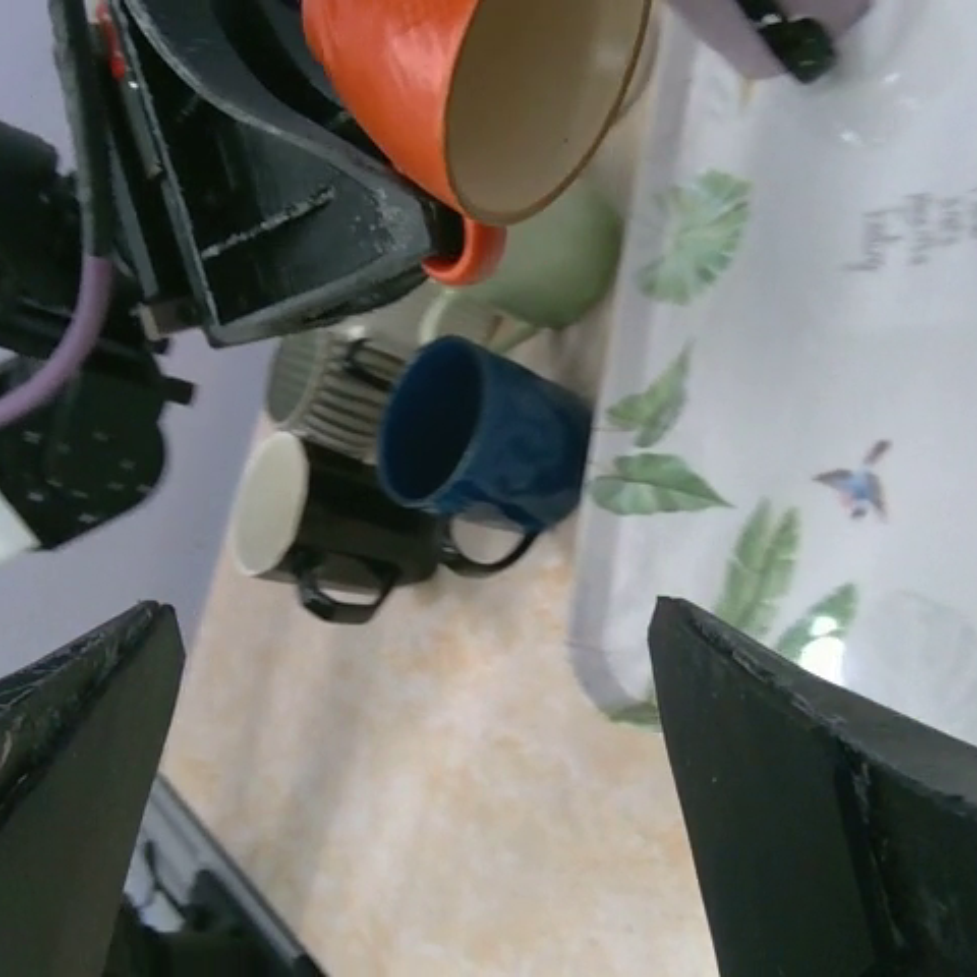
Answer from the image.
In a camera coordinate system whose z axis points into the scene, would the orange mug at (483, 82) sit at a lower z than the navy mug at (489, 428)?
(A) yes
(B) no
Answer: (A)
In the OpenGL convention, where the camera looks down the negative z axis, which object has a z value nearer to zero, the orange mug at (483, 82) or the navy mug at (489, 428)?
(A) the navy mug
(B) the orange mug
Answer: (B)
